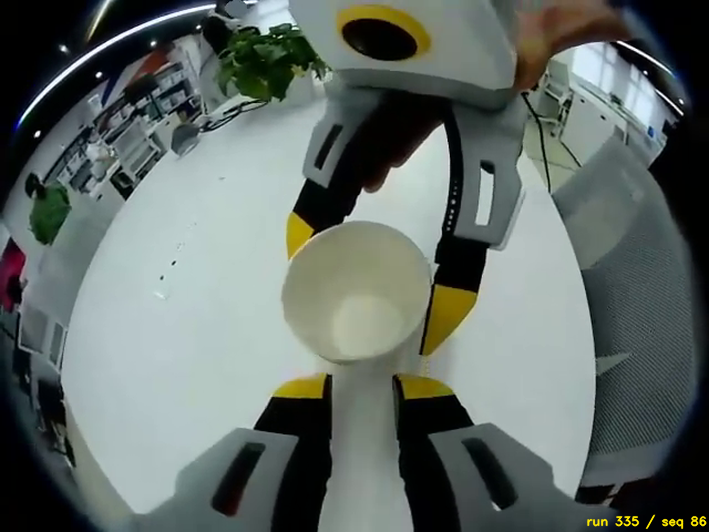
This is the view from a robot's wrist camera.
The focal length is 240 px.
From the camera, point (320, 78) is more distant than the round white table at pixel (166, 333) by 326 mm.
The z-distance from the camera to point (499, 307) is 208 mm.
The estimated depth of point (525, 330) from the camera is 191 mm.
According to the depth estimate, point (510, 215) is 81 mm from the camera.
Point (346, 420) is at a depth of 173 mm.
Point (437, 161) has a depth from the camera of 335 mm.
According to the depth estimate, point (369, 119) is 98 mm from the camera.
